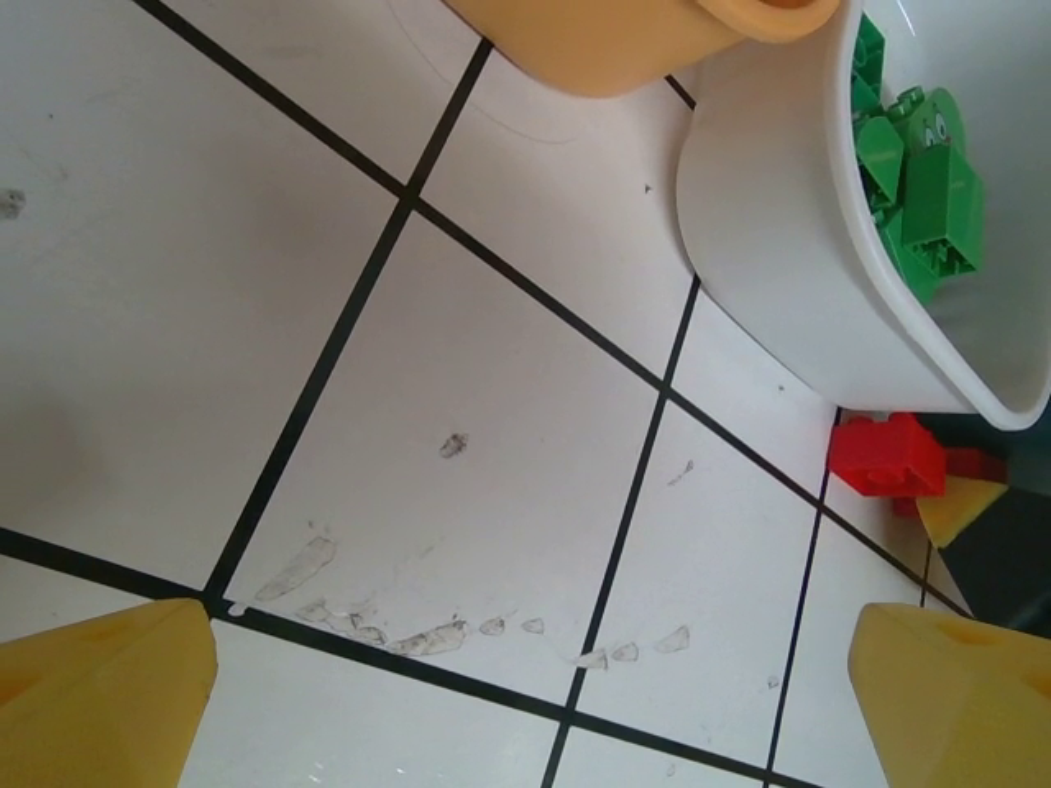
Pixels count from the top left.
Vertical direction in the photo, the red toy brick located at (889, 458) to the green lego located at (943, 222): up.
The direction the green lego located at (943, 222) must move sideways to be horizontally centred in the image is left.
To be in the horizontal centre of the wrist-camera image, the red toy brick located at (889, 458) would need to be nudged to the left.
